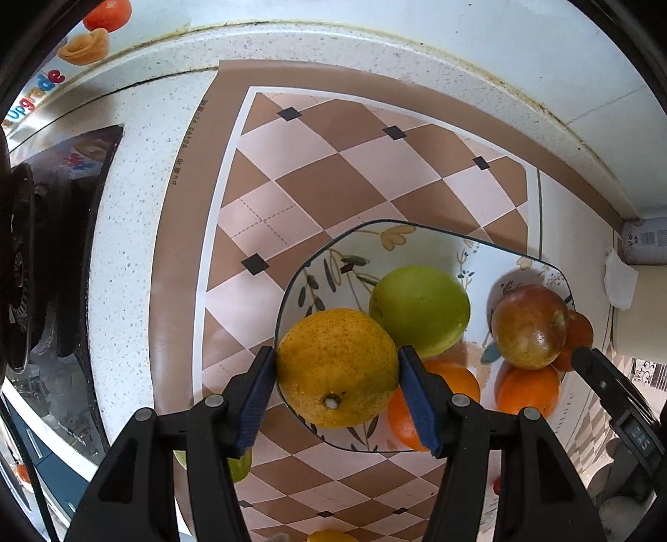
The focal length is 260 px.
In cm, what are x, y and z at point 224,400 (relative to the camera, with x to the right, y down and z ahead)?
(-3.6, 3.8, 7.0)

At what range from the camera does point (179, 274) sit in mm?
164

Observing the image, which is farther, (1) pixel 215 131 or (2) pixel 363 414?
(1) pixel 215 131

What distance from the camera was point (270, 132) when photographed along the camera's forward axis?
0.166m

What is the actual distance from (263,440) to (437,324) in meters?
0.164

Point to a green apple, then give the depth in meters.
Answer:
(419, 311), 0.123 meters

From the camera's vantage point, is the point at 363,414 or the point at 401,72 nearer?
the point at 363,414

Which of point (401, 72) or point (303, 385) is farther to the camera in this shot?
point (401, 72)

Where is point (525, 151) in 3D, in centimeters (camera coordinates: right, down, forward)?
(19.9, -13.8, 18.6)

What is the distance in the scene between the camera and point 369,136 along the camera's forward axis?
173mm

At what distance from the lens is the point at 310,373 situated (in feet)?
0.297

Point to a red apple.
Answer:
[529,327]

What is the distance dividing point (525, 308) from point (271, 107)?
24.0cm

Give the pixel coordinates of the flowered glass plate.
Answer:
[374,227]

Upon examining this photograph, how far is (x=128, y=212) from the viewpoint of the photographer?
0.157 meters

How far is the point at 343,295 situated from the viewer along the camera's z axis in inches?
6.50

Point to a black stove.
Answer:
(37, 271)

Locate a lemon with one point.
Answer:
[329, 535]

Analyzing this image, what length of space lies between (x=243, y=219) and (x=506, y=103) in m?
0.255

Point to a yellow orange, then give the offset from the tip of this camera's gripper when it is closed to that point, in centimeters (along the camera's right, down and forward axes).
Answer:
(337, 367), offset (0.1, -0.4, -4.1)

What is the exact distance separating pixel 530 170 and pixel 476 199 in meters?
0.096

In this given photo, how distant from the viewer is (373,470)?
0.607ft

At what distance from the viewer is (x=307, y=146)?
6.65 inches
